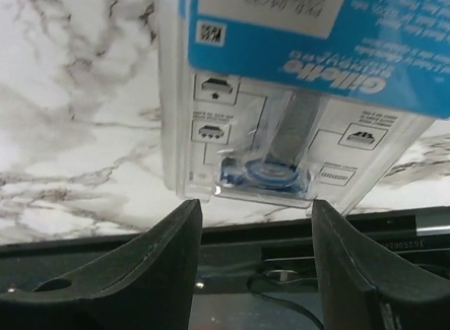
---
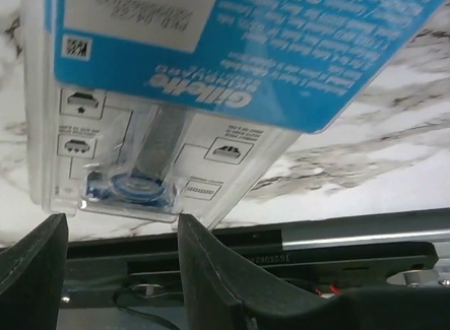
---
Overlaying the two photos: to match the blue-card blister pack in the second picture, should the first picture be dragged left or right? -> Left
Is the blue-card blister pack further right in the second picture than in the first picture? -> No
